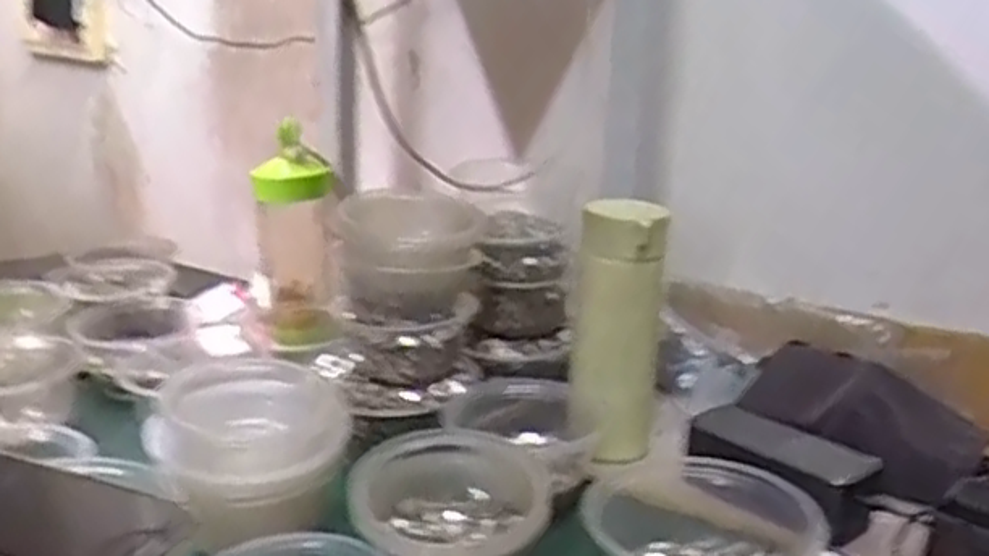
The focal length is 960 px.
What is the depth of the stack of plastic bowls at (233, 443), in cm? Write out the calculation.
Edge pixels: (141, 434), (352, 432)
True span ~ 14.0 cm
Span in pixels = sqrt((352 - 141)**2 + (434 - 432)**2) = 211 px
Distance = focal length * true span / span in pixels = 960 * 14.0 / 211 = 63.7 cm
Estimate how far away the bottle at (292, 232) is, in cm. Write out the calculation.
Edge pixels: (288, 116), (292, 348)
True span ~ 22.8 cm
Span in pixels = sqrt((292 - 288)**2 + (348 - 116)**2) = 232 px
Distance = focal length * true span / span in pixels = 960 * 22.8 / 232 = 94.3 cm
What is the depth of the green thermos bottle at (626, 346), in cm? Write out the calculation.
Edge pixels: (628, 198), (607, 463)
True span ~ 20.1 cm
Span in pixels = sqrt((628 - 607)**2 + (463 - 198)**2) = 266 px
Distance = focal length * true span / span in pixels = 960 * 20.1 / 266 = 72.5 cm
